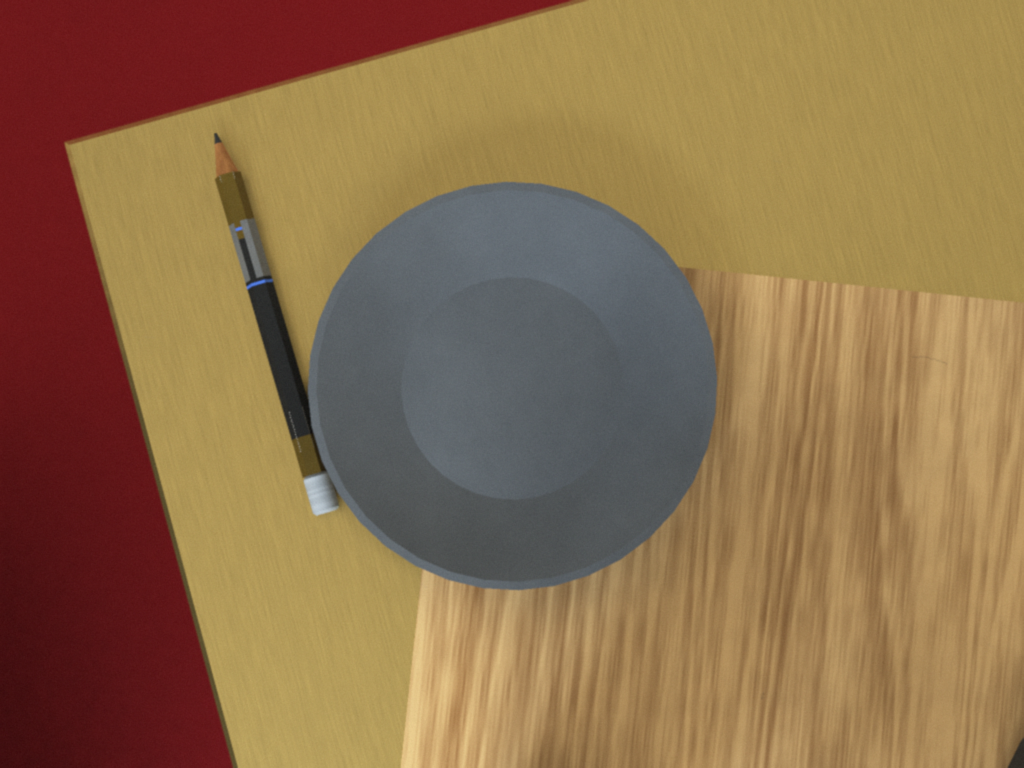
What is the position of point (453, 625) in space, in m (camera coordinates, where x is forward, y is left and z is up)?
(0.748, 0.021, -0.087)

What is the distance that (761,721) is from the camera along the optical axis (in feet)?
2.446

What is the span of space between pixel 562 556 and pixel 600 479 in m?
0.033

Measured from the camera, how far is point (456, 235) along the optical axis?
0.742 m

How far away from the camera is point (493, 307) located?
29.56 inches

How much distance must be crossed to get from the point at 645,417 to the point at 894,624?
117mm

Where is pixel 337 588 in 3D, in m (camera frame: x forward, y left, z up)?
(0.749, 0.063, -0.074)

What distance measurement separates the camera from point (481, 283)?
75.2cm

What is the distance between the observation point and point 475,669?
2.451 feet

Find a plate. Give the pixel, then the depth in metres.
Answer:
(512,386), 0.749 metres

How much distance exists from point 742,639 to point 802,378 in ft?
0.319

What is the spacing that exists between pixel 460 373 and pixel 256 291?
79 mm

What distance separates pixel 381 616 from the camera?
0.749 metres

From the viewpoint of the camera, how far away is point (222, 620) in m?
0.749

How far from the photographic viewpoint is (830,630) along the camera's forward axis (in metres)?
0.747
